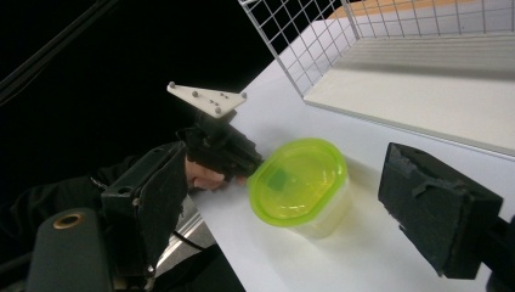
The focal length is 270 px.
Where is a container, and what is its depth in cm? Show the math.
Location: (296, 183)
Edges: (286, 226), (316, 138)
Span in pixels = √((316 - 286)² + (226 - 138)²) = 93 px
Physical span ≈ 9.3 cm
Distance = focal length × physical span / span in pixels = 270 × 9.3 / 93 = 27.0 cm
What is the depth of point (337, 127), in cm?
37.1
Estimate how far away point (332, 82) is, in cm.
42.3
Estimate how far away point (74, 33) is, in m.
0.942
